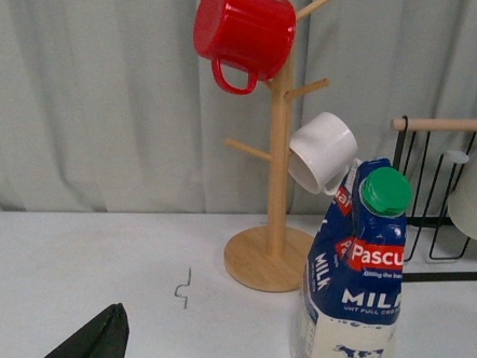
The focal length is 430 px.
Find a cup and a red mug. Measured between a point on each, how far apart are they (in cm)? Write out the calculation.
Cup: pixel (323, 146), depth: about 46.4 cm
Red mug: pixel (243, 27), depth: about 35.2 cm
Offset across the image: about 11.4 cm
Depth offset = 46.4 - 35.2 = 11.2 cm
Distance = sqrt(offset across the image^2 + depth offset^2) = sqrt(11.4^2 + 11.2^2) = 16.0 cm
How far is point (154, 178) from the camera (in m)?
0.588
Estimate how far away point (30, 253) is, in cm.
55.3
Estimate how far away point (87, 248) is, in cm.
56.3
